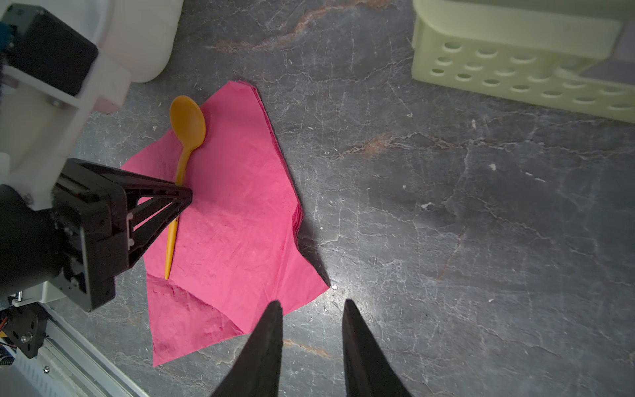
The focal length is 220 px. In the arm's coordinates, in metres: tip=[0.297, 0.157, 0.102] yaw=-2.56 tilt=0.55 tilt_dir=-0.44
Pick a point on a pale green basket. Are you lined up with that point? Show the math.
Pale green basket: at (494, 57)
Where the gripper would land: (343, 255)
Gap right in the picture ≈ 0.079 m
Gap up in the picture ≈ 0.108 m
Picture right, in the arm's axes = (cos(yaw), sin(yaw)) = (cos(-2.56), sin(-2.56)) = (-0.836, -0.549)
Picture up, in the arm's axes = (-sin(yaw), cos(yaw)) = (0.549, -0.836)
Move = gap right · picture right + gap up · picture up = 0.079 · (-0.836, -0.549) + 0.108 · (0.549, -0.836) = (-0.007, -0.134) m
Goal = tip + move = (0.297, 0.157) + (-0.007, -0.134) = (0.290, 0.023) m
Distance to move = √((-0.007)² + (-0.134)²) = 0.134 m
Lined up (within 0.02 m)? 0.134 ≥ 0.02, so no
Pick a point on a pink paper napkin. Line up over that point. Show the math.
Pink paper napkin: at (239, 265)
Where the gripper would land: (343, 255)
Gap right in the picture ≈ -0.097 m
Gap up in the picture ≈ -0.016 m
Picture right, in the arm's axes = (cos(yaw), sin(yaw)) = (cos(-2.56), sin(-2.56)) = (-0.836, -0.549)
Picture up, in the arm's axes = (-sin(yaw), cos(yaw)) = (0.549, -0.836)
Move = gap right · picture right + gap up · picture up = -0.097 · (-0.836, -0.549) + (-0.016) · (0.549, -0.836) = (0.072, 0.067) m
Goal = tip + move = (0.297, 0.157) + (0.072, 0.067) = (0.369, 0.224) m
Distance to move = √(0.072² + 0.067²) = 0.098 m
Lined up before the move (within 0.02 m)? 0.098 ≥ 0.02, so no
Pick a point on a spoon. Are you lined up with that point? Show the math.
Spoon: at (186, 114)
Where the gripper would land: (343, 255)
Gap right in the picture ≈ -0.141 m
Gap up in the picture ≈ 0.114 m
Picture right, in the arm's axes = (cos(yaw), sin(yaw)) = (cos(-2.56), sin(-2.56)) = (-0.836, -0.549)
Picture up, in the arm's axes = (-sin(yaw), cos(yaw)) = (0.549, -0.836)
Move = gap right · picture right + gap up · picture up = -0.141 · (-0.836, -0.549) + 0.114 · (0.549, -0.836) = (0.180, -0.018) m
Goal = tip + move = (0.297, 0.157) + (0.180, -0.018) = (0.477, 0.139) m
Distance to move = √(0.180² + (-0.018)²) = 0.181 m
Lined up (within 0.02 m)? 0.181 ≥ 0.02, so no
